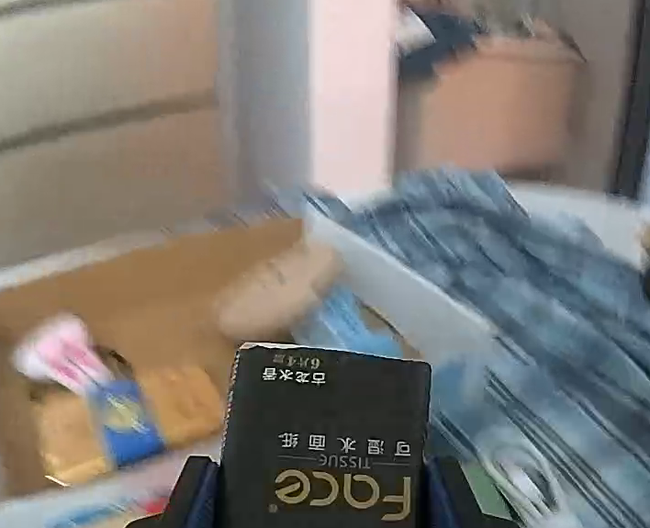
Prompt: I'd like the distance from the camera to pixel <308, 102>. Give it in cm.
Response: It's 131.9 centimeters away.

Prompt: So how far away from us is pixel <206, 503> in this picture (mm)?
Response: Maybe 97 millimeters.

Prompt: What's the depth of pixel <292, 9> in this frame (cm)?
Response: Pixel <292, 9> sits about 127.3 centimeters away.

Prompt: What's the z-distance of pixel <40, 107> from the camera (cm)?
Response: It's roughly 91.5 centimeters from the lens.

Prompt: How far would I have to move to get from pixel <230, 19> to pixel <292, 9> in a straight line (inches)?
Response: Straight line: 14.0 inches.

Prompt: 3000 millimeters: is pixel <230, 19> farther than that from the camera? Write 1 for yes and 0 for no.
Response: 0

